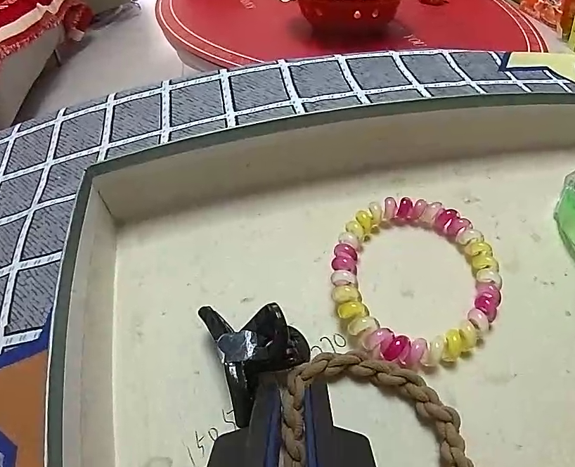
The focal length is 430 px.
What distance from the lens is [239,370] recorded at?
4.74 inches

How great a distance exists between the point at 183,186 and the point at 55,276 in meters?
0.07

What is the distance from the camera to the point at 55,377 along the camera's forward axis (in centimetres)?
10.9

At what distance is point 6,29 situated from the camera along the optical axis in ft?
3.54

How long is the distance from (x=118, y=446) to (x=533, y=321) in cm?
15.1

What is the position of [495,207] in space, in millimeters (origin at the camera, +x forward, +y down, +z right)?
(175, -13, 90)

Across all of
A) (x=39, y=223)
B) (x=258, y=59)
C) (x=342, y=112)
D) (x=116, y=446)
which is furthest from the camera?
(x=258, y=59)

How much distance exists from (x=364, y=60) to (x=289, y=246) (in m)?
0.17

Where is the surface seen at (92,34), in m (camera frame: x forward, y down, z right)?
(1.964, -1.076, -1.019)

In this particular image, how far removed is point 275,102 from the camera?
0.25 meters

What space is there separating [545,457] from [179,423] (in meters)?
0.12

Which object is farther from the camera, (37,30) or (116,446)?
(37,30)

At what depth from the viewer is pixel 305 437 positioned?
3.64 inches

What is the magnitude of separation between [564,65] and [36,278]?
0.39 m

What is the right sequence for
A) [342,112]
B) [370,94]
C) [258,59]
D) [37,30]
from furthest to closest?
[37,30]
[258,59]
[370,94]
[342,112]

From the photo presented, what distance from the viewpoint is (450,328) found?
0.14 metres

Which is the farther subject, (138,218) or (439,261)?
(138,218)

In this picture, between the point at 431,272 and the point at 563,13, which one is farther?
the point at 563,13

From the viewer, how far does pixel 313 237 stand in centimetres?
17.2

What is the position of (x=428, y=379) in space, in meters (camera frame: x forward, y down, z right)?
(0.127, 0.045, 0.045)

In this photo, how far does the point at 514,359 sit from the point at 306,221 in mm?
97

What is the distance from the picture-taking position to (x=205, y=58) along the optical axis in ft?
1.89

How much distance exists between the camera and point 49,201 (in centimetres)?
21.4
